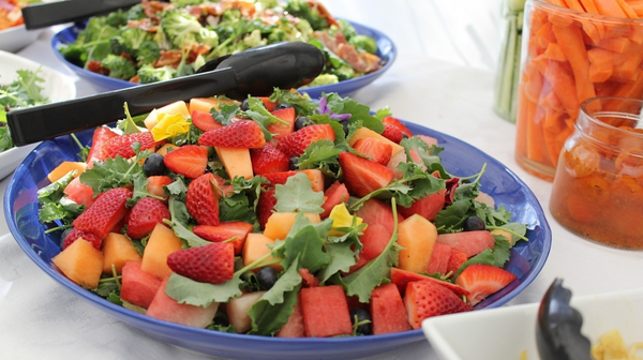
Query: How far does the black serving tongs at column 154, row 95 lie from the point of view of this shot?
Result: 61.9 cm
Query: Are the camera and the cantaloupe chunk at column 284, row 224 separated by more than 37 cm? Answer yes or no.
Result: Yes
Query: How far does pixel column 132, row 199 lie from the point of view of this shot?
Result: 53.4 cm
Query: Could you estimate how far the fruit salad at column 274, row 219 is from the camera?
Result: 51.0 cm
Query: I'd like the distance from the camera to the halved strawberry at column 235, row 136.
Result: 54.9 cm
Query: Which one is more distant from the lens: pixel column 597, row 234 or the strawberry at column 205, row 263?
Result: Pixel column 597, row 234
